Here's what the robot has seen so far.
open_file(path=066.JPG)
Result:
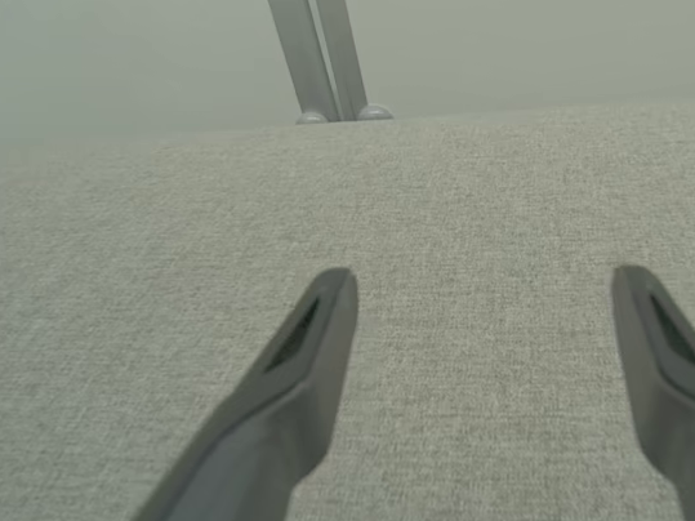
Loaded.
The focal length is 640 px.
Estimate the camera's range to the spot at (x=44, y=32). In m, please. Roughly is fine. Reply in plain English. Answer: The spot at (x=44, y=32) lies at roughly 0.73 meters from the camera.
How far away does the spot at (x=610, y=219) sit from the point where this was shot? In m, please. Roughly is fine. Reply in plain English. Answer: The range from the camera to the spot at (x=610, y=219) is 0.24 meters.
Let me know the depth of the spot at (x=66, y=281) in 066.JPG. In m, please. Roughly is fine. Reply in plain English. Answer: The spot at (x=66, y=281) in 066.JPG appears at a camera distance of 0.28 meters.
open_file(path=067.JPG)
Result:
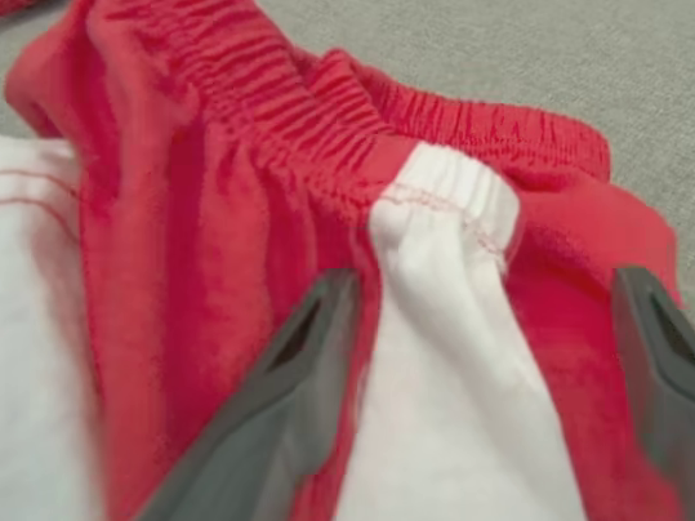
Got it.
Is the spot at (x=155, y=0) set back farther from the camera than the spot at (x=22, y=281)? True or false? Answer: true
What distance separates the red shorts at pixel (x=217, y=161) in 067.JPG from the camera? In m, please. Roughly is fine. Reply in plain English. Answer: The z-distance from the camera to the red shorts at pixel (x=217, y=161) in 067.JPG is 0.12 meters.
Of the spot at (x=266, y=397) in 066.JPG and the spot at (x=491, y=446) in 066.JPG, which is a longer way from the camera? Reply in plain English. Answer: In terms of distance to the camera, between the spot at (x=266, y=397) in 066.JPG and the spot at (x=491, y=446) in 066.JPG the larger belongs to the spot at (x=491, y=446) in 066.JPG.
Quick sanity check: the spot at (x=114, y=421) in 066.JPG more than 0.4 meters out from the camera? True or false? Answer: false
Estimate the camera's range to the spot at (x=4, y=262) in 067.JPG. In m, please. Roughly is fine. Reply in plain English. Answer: The depth of the spot at (x=4, y=262) in 067.JPG is 0.10 meters.
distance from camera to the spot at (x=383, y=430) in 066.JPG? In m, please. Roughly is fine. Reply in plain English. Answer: The range from the camera to the spot at (x=383, y=430) in 066.JPG is 0.18 meters.
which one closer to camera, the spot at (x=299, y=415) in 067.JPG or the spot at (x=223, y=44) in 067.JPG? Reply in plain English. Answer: Between the spot at (x=299, y=415) in 067.JPG and the spot at (x=223, y=44) in 067.JPG, the one closer to the camera is the spot at (x=299, y=415) in 067.JPG.
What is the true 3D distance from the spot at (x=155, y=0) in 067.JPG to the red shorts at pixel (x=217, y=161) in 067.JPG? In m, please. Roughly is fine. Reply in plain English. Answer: Going straight from the spot at (x=155, y=0) in 067.JPG to the red shorts at pixel (x=217, y=161) in 067.JPG covers 0.03 meters.
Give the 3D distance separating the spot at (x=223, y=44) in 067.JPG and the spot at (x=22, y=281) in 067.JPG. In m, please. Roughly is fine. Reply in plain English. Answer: The spot at (x=223, y=44) in 067.JPG and the spot at (x=22, y=281) in 067.JPG are 0.05 meters apart.
